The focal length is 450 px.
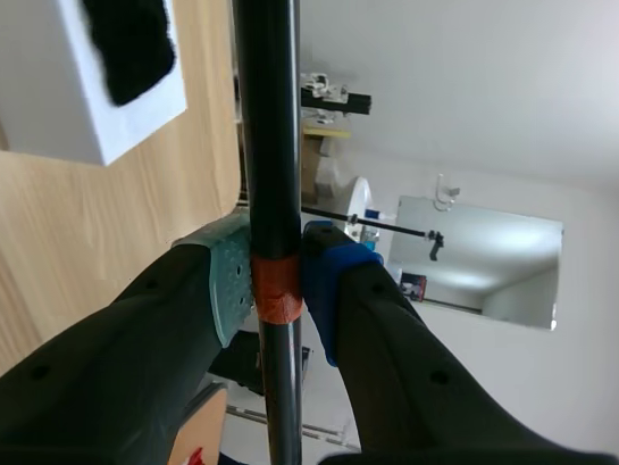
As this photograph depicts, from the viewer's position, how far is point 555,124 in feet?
6.326

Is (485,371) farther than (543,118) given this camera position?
Yes

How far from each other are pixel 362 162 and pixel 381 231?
44.4 cm

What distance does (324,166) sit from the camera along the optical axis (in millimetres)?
2592

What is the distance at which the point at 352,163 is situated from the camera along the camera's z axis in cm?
272.7

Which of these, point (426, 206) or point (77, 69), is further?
point (426, 206)

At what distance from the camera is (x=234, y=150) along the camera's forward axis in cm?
67.7

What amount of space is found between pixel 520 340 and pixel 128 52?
8.271ft

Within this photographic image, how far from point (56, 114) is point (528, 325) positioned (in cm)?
260.9

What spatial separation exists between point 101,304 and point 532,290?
2519mm

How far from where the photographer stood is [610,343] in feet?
7.403

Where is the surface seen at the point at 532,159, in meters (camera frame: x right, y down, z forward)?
(1.161, -0.380, 2.273)

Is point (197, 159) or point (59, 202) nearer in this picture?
point (59, 202)

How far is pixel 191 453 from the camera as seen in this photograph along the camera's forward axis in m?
0.720

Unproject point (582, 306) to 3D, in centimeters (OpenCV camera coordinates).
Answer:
(145.4, 39.4, 232.6)

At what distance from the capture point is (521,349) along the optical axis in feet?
7.700

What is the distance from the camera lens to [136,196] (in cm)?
46.3
